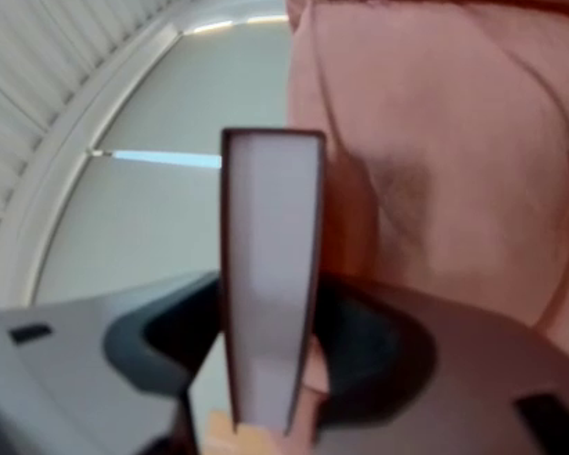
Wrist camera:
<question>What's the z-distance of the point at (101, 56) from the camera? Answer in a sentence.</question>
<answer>The distance between the lens and the point at (101, 56) is 107.4 cm.</answer>
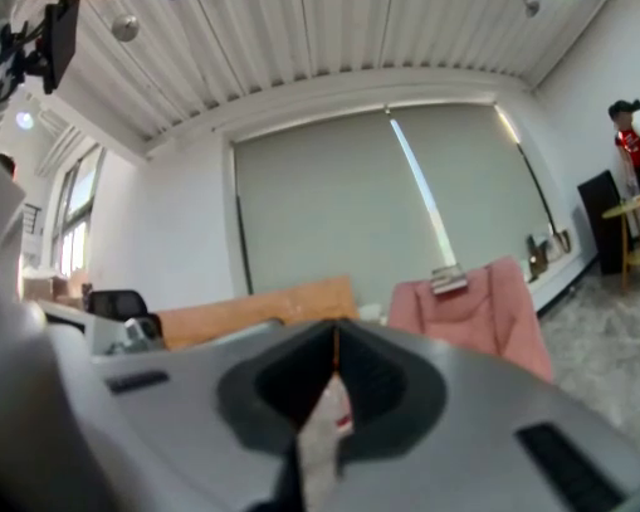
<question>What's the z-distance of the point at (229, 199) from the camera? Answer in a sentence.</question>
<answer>The distance between the lens and the point at (229, 199) is 153.5 cm.</answer>
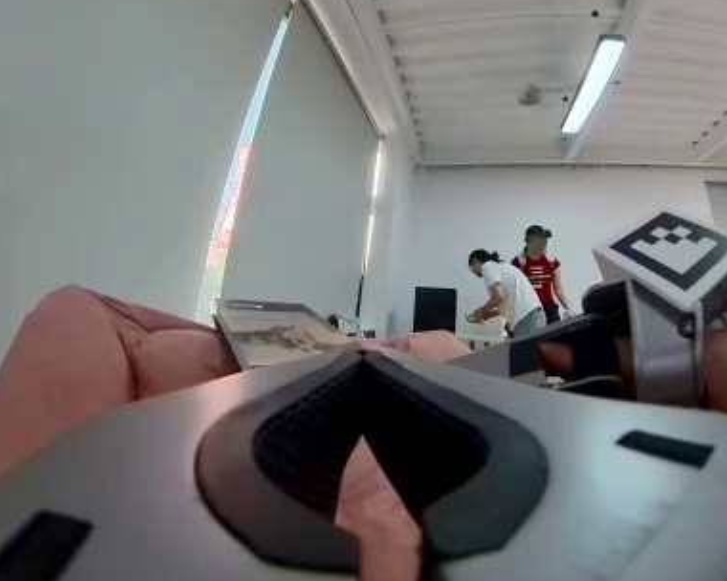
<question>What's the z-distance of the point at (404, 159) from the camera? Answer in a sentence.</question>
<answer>The distance between the lens and the point at (404, 159) is 290.1 cm.</answer>
